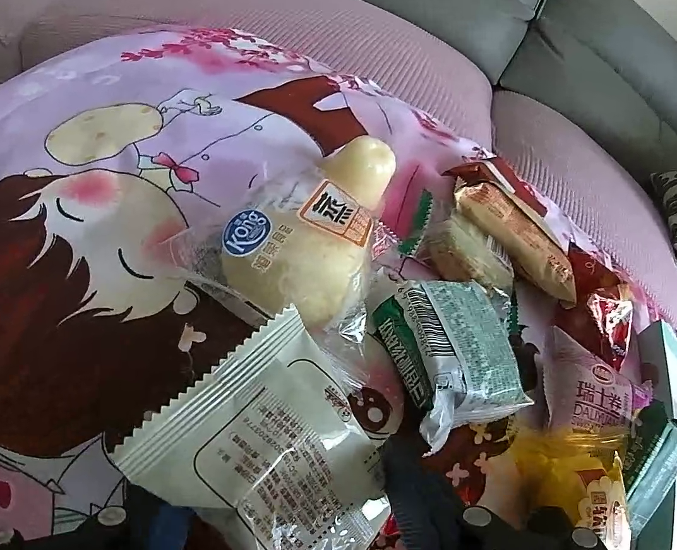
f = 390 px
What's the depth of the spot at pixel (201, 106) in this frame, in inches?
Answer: 8.3
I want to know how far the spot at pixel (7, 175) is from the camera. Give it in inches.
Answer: 5.5
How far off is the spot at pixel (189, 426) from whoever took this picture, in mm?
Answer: 82
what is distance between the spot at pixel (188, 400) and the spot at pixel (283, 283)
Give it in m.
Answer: 0.049
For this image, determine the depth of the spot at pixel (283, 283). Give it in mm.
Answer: 121
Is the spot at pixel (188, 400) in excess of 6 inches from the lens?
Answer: No.
